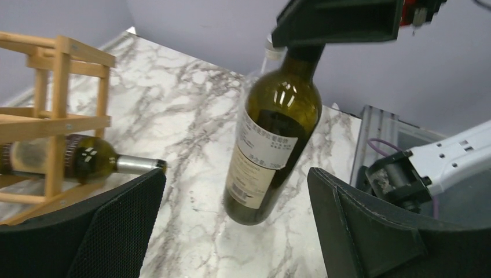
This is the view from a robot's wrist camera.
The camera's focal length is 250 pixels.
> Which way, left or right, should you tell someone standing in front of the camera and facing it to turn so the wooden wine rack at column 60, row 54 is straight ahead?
right
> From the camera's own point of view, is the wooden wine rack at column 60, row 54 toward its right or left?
left
